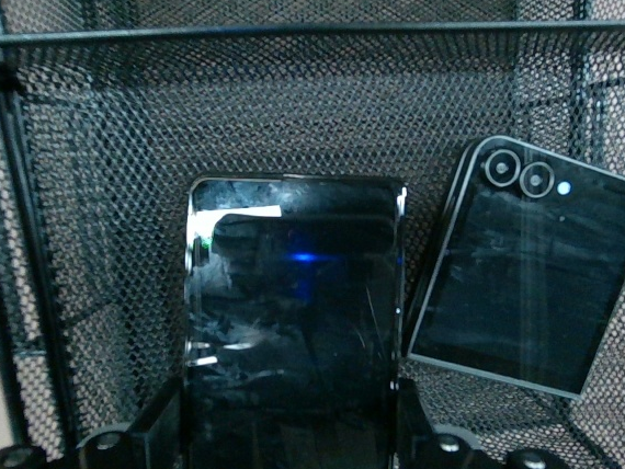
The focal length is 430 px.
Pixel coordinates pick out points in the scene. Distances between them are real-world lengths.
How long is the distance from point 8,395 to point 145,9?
21.7cm

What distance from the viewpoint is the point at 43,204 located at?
149mm

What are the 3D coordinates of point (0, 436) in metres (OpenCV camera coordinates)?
(-0.203, 0.132, 0.277)

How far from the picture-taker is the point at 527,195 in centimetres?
14.0

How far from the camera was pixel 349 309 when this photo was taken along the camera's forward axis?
0.498 feet

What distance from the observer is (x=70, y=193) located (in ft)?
0.558

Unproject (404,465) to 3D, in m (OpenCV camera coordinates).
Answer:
(0.026, 0.066, 0.119)

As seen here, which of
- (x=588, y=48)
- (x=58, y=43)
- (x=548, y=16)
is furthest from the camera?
(x=548, y=16)

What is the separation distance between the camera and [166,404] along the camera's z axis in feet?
0.432

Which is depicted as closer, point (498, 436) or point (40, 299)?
point (40, 299)

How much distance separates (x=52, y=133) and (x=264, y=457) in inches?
5.52

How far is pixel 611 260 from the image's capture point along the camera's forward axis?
0.144 meters

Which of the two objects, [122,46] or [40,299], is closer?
[122,46]

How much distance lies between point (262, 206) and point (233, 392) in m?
0.067

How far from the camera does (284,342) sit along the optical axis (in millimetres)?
151

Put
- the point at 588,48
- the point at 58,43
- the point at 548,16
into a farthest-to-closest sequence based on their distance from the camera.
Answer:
1. the point at 548,16
2. the point at 588,48
3. the point at 58,43

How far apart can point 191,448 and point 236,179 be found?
3.79 inches

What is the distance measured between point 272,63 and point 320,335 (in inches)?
3.73

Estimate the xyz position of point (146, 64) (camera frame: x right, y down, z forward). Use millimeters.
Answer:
(-53, -54, 137)

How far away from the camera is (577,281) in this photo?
144 millimetres

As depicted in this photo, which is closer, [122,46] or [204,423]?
[122,46]

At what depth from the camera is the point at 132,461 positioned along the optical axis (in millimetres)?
105

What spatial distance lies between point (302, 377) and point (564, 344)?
0.308ft
